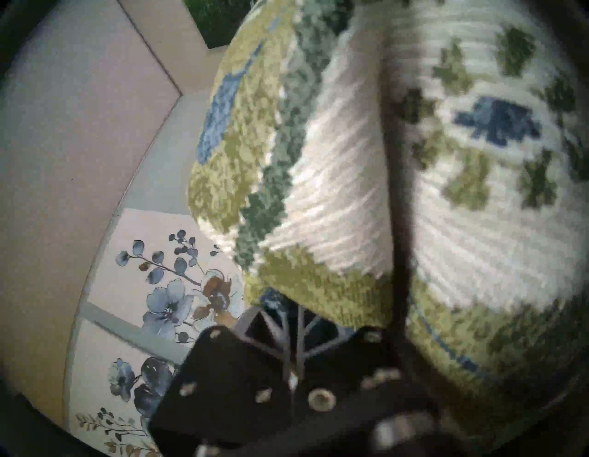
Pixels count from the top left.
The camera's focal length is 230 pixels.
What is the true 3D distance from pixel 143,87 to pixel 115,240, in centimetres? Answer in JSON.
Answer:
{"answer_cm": 118.3}
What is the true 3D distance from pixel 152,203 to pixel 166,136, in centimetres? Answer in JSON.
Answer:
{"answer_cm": 62.2}
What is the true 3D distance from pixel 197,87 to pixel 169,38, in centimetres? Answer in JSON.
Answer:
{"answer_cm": 46.9}
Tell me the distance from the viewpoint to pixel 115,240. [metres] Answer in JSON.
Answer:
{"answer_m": 1.224}
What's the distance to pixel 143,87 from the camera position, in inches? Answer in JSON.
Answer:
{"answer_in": 57.8}
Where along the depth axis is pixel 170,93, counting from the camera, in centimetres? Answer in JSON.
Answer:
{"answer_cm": 171.3}
